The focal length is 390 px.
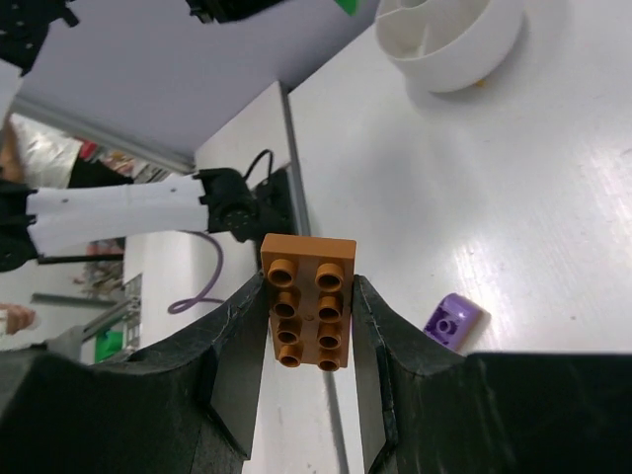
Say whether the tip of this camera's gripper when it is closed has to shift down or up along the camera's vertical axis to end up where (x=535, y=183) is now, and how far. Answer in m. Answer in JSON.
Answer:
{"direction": "up", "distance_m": 0.071}

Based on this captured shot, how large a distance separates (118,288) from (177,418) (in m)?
2.33

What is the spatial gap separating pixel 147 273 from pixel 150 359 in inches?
36.05

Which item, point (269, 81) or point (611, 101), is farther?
point (269, 81)

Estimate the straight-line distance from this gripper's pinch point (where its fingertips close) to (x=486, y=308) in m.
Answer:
0.30

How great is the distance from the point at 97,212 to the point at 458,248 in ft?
1.35

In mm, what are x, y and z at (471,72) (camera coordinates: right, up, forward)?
(162, 178, 421)

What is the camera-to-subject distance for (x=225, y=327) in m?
0.09

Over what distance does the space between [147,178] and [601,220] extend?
3.272ft

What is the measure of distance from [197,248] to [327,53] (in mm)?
446

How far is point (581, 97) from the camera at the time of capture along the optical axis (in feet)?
1.25

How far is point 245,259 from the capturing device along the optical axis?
0.69 m

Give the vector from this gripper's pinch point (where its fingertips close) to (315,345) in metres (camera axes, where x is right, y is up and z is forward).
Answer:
(0.002, -0.025, 0.003)

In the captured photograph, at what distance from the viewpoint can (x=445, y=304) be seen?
392 millimetres

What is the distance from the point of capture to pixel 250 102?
0.77m

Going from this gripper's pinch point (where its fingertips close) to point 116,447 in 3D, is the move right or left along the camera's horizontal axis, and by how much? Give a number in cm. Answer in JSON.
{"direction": "left", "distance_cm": 2.1}

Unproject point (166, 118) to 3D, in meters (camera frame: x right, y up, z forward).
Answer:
(-0.315, 0.233, 0.775)

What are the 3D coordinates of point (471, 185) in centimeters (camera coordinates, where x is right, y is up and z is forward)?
(16.6, 5.6, 43.4)

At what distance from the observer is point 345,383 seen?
48.1cm

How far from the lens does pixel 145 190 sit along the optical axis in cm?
48.0

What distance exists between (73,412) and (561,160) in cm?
43.6

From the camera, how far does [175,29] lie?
60.9 cm

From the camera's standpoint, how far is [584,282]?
342mm

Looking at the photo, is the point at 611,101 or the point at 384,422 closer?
the point at 384,422

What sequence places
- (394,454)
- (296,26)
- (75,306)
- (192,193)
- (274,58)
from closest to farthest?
(394,454), (192,193), (296,26), (274,58), (75,306)

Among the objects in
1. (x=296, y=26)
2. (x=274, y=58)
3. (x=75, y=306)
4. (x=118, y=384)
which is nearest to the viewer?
(x=118, y=384)

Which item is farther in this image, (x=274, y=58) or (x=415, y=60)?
(x=274, y=58)
